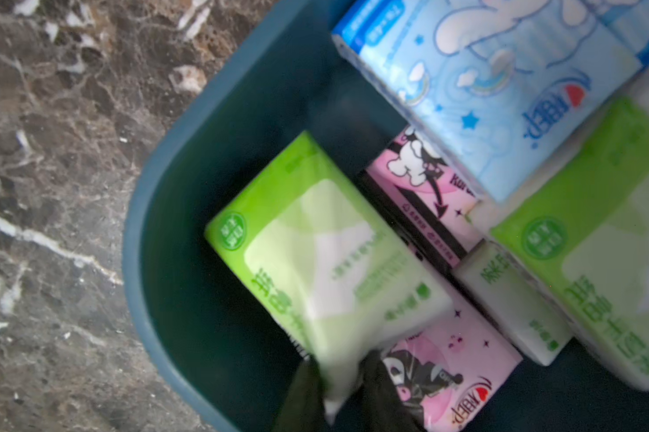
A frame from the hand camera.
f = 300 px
- the blue cartoon pack at (474, 40) ahead of fingertips along the approach axis: 29 millimetres.
- TCP vertical move in camera frame for the pink pack at (410, 172): Up.
- the green pack at (644, 260) depth estimate: 84 millimetres.
- the pink pack at (410, 172) left/right of gripper: Right.
- the green pack at (644, 260) lateral position vs fingertips: Right by 87 millimetres.
